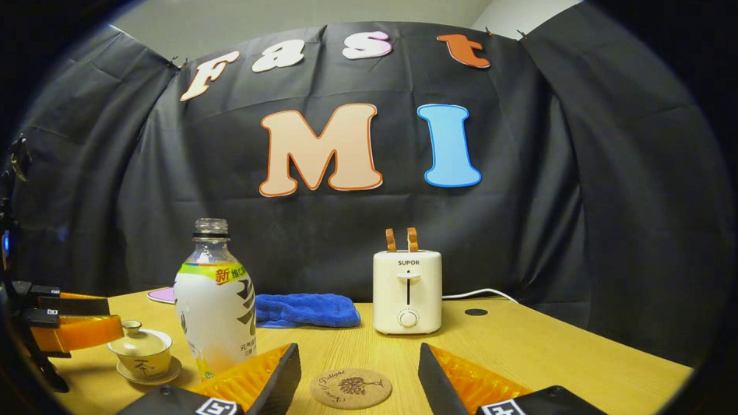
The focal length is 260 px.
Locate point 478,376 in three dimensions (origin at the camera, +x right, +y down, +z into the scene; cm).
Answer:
(5.5, 9.1, 8.7)

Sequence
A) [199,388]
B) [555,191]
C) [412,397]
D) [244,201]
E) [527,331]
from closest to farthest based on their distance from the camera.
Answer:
[199,388] → [412,397] → [527,331] → [555,191] → [244,201]

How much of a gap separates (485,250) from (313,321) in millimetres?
494

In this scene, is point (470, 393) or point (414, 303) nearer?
point (470, 393)

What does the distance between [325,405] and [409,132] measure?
76.3cm

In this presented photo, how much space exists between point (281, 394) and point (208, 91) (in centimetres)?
145.0

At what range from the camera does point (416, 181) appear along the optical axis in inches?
27.81

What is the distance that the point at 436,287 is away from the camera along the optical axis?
0.40 meters

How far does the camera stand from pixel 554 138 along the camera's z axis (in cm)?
61.6

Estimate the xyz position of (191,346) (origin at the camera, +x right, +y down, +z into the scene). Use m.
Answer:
(-0.129, 0.106, 0.117)

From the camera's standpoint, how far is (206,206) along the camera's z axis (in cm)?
80.8

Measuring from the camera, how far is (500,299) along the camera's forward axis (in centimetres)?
59.3

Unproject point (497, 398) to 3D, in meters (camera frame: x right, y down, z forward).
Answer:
(0.056, 0.089, 0.065)

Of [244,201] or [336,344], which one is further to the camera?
[244,201]

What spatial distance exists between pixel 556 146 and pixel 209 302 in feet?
2.95

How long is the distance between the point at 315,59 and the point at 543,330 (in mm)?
1230

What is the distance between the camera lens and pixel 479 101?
707 mm

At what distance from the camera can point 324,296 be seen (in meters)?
0.50

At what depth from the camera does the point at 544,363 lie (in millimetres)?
205

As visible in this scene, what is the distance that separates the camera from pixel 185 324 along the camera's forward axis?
117 millimetres

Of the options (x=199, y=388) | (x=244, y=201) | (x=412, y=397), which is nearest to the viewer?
(x=199, y=388)

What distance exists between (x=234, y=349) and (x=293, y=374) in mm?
54

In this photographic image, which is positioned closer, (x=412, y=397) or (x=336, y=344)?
(x=412, y=397)
